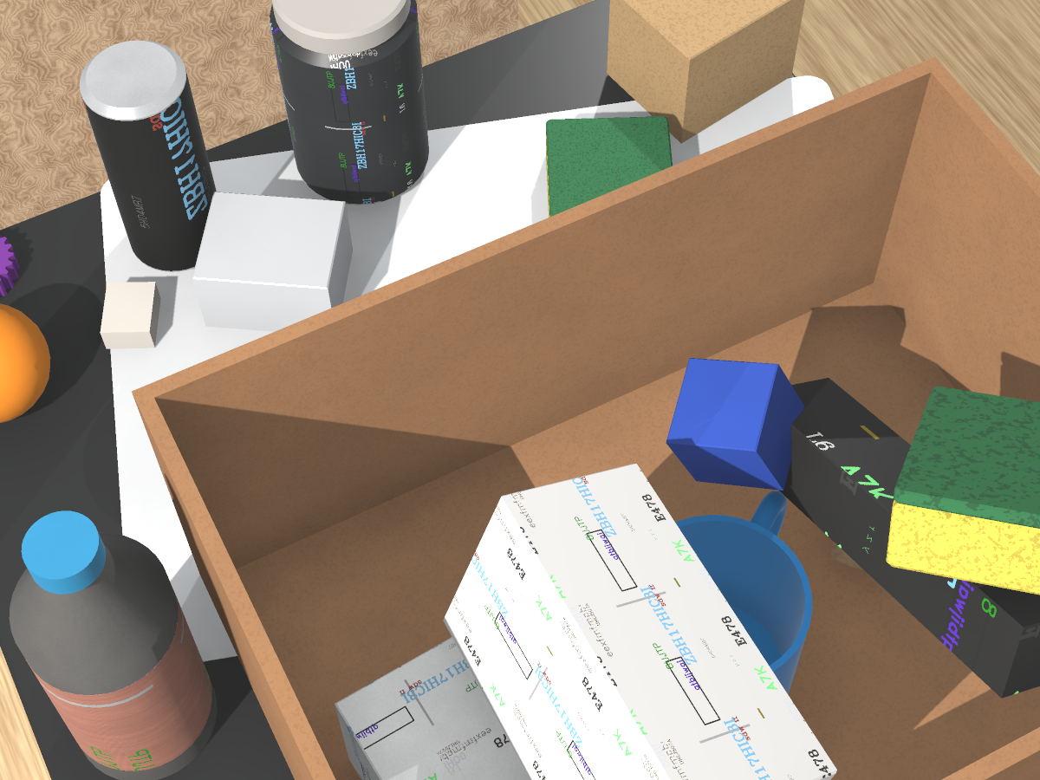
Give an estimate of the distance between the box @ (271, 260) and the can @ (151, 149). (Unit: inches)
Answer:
It comes to 3.4 inches.
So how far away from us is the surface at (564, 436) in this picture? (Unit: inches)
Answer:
That's 35.5 inches.
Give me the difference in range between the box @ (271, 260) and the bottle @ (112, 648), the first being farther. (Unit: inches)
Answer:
About 8.3 inches further away.
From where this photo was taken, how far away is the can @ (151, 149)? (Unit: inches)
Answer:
Roughly 34.4 inches.
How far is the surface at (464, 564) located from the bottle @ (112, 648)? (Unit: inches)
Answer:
Around 8.3 inches.
